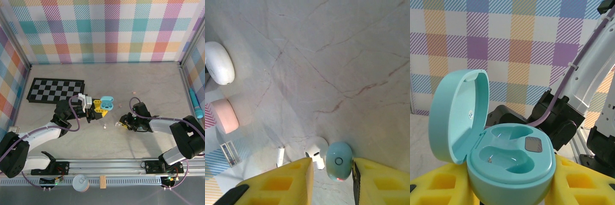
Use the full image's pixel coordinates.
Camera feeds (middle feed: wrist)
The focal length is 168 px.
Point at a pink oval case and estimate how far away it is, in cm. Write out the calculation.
Location: (225, 115)
Edge pixels: (217, 100), (231, 131)
Size in the image = sqrt((231 - 217)^2 + (131 - 100)^2) = 34 px
Real size: about 5.7 cm
Depth = focal length * real size / size in the image = 168 * 5.7 / 34 = 28.2 cm
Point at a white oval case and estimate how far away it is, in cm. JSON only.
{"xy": [218, 62], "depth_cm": 17.7}
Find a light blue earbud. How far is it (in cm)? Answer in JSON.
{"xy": [339, 161], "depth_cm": 8.9}
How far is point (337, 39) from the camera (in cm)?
7.4
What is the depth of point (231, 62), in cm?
18.7
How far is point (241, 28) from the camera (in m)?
0.141
